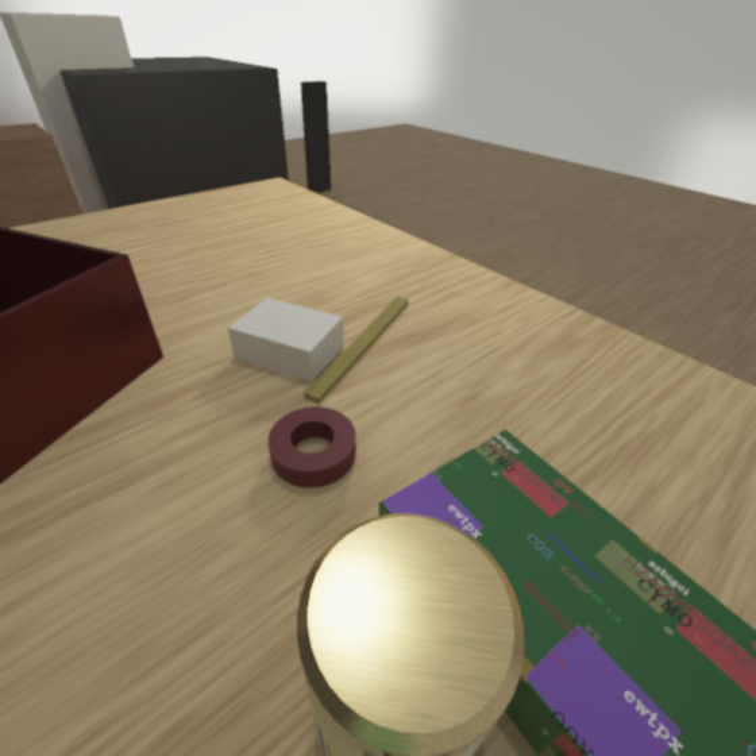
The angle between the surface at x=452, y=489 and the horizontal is 0°.
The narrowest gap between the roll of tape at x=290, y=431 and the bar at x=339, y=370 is 2 cm.
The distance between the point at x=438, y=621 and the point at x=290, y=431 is 21 cm.
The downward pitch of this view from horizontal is 39°.
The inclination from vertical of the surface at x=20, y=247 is 0°.
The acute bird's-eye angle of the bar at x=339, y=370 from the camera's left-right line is 64°.
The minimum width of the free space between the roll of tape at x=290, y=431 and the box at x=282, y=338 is 5 cm.
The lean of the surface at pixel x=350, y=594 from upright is 90°.
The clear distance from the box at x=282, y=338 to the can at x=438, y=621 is 21 cm.
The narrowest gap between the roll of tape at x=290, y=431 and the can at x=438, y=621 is 10 cm.
